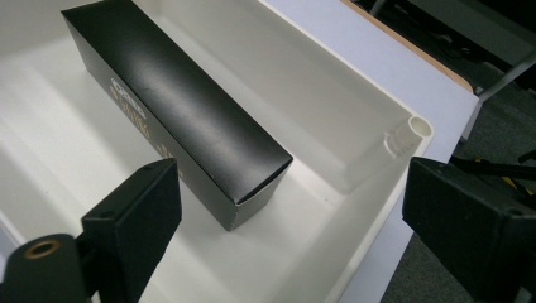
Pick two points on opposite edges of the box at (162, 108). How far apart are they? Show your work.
Actual span: about 6.3 cm
Edges: (141, 130), (201, 69)
Apparent span = sqrt((201 - 141)^2 + (130 - 69)^2) = 86 px
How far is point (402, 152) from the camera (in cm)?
18.9
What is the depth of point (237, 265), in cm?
18.4
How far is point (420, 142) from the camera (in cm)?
17.5
